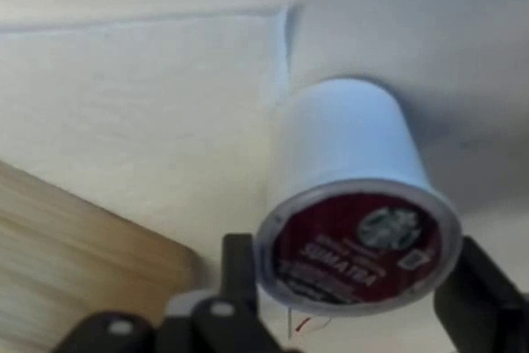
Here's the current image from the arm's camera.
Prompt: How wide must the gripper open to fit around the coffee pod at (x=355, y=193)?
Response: approximately 4.3 cm

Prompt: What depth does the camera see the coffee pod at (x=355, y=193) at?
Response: approximately 14.0 cm

